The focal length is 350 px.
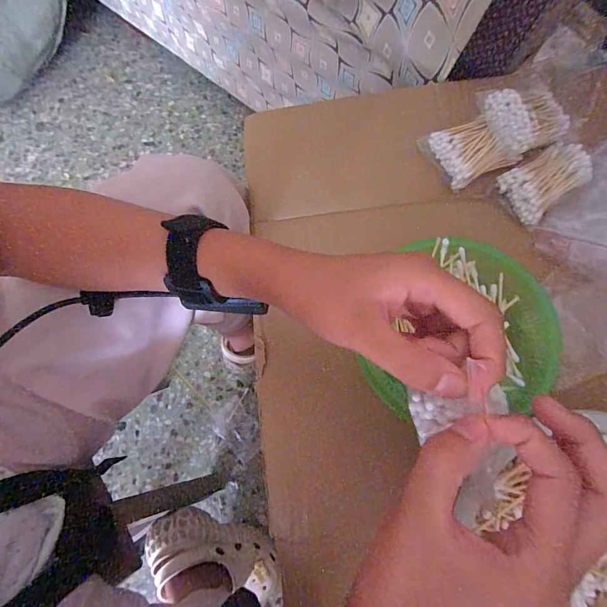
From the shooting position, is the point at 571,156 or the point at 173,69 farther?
the point at 173,69

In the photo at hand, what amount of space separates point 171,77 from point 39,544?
1.113 m

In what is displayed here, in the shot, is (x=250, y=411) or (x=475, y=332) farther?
(x=250, y=411)

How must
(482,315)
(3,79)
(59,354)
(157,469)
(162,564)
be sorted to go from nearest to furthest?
(482,315)
(59,354)
(162,564)
(157,469)
(3,79)

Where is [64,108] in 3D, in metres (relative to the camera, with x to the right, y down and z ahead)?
(-0.678, -0.552, 0.997)

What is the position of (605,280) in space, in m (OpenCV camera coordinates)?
(0.272, -0.021, 0.317)

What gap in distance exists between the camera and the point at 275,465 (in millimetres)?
318

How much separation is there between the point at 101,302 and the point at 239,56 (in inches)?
27.69

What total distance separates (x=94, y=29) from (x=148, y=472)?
4.152 ft

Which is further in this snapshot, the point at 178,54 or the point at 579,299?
the point at 178,54

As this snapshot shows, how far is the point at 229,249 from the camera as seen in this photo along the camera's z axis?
225 millimetres

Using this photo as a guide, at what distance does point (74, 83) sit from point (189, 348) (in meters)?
0.876

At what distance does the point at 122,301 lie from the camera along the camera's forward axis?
306 millimetres

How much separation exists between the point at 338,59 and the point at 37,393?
0.621 metres

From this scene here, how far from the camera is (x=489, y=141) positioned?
35.4 cm

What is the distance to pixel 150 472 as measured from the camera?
0.725m

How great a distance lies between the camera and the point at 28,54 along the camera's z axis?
934mm

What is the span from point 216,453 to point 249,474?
0.081m

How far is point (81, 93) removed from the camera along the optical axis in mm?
1018

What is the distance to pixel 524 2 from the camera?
32.9cm

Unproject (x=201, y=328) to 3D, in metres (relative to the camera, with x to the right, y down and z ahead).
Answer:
(-0.230, 0.057, 0.795)

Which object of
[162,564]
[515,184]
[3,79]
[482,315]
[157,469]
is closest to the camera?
[482,315]

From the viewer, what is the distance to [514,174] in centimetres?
34.6
